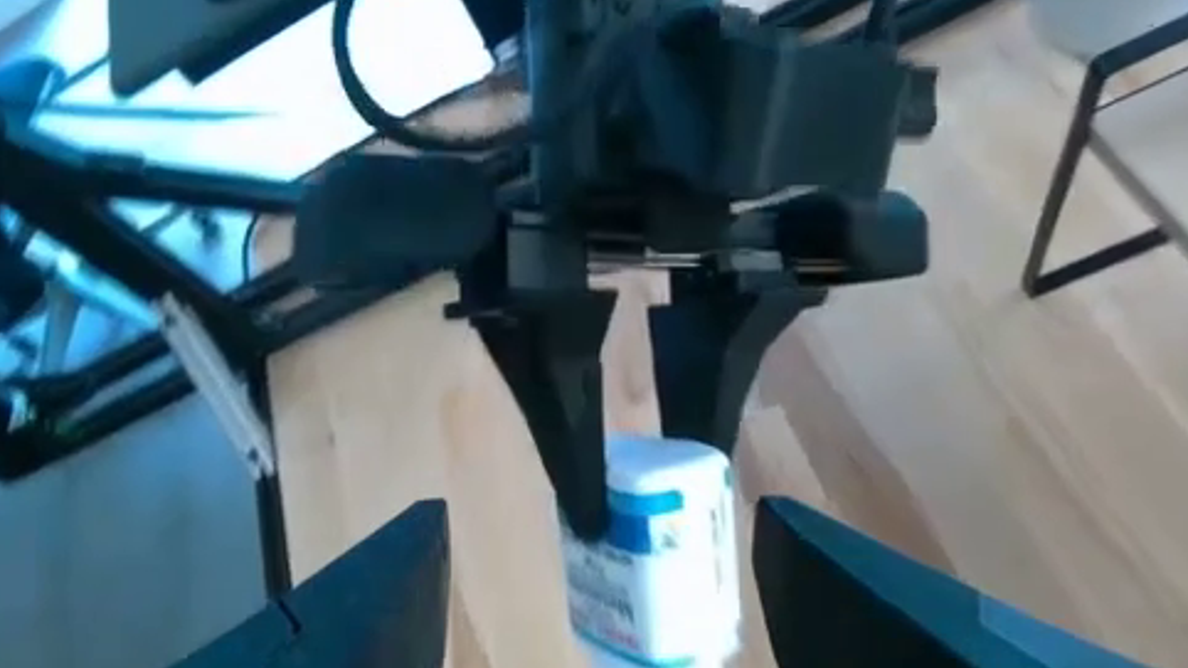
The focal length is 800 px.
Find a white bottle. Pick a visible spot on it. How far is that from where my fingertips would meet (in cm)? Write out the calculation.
Where the fingertips would meet: at (616, 529), depth ~ 10.9 cm
White bottle: at (651, 578), depth ~ 22.7 cm
Ahead = object depth - fingertip depth = 22.7 - 10.9 = 11.8 cm
Right of the fingertips ~ 2.2 cm
Down from the fingertips ~ 3.4 cm
Total distance = sqrt(ahead**2 + right**2 + down**2) = sqrt(11.8**2 + 2.2**2 + 3.4**2) = 12.5 cm
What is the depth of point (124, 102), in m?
0.879
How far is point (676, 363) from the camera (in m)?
0.239
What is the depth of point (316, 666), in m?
0.062
